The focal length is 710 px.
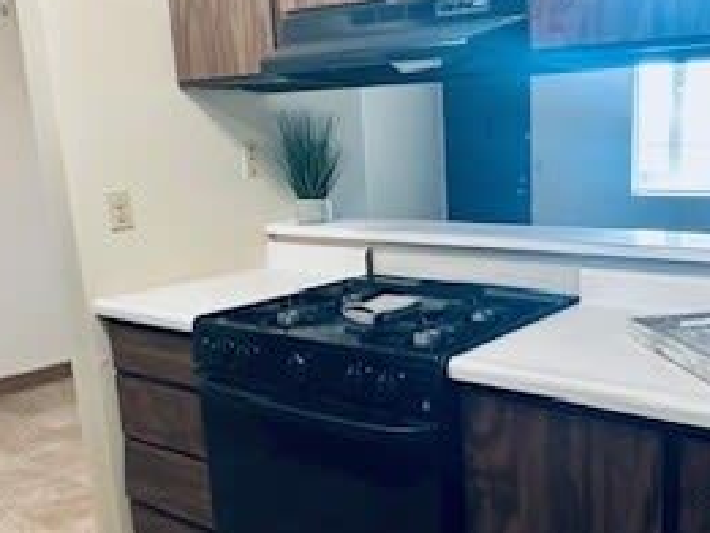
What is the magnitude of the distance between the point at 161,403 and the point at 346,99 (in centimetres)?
137

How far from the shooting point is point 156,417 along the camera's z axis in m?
2.23

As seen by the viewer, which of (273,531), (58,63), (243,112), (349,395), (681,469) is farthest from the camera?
(243,112)

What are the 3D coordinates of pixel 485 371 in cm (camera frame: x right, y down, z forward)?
(26, 20, 133)

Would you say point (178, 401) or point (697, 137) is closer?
point (178, 401)

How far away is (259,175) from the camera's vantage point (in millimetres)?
2684

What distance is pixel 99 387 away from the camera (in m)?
2.37

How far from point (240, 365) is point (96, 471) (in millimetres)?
907

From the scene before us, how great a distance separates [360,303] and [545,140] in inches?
151

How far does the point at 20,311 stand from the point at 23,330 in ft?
0.36

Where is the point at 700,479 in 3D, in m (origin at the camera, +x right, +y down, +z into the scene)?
(0.57, 0.36, 1.06)

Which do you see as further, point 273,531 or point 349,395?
point 273,531

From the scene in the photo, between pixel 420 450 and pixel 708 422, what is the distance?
1.95 ft

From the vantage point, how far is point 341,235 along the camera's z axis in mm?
2429

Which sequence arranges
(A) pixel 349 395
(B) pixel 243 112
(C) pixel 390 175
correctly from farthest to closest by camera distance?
(C) pixel 390 175, (B) pixel 243 112, (A) pixel 349 395

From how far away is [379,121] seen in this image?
426 cm

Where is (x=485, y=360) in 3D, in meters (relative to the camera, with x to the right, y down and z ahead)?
(0.26, 0.18, 1.36)

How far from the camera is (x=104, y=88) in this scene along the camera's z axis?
90.9 inches

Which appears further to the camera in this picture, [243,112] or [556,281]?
[243,112]

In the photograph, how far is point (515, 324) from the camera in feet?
5.24

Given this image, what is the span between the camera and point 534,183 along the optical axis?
5346 millimetres

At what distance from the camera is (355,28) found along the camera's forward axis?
6.30ft

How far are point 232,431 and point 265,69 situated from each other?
3.23 feet
